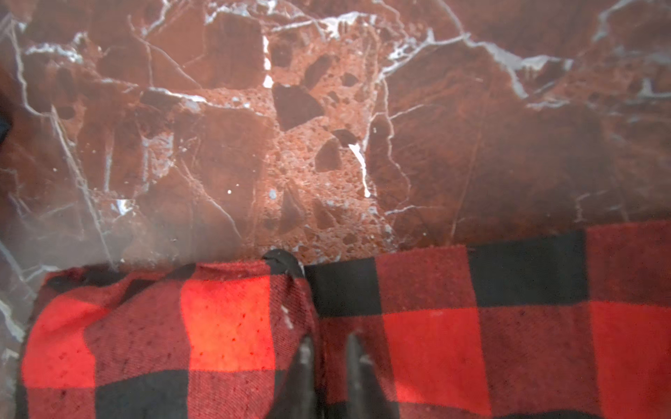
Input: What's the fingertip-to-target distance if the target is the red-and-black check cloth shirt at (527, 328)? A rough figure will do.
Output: 76 millimetres
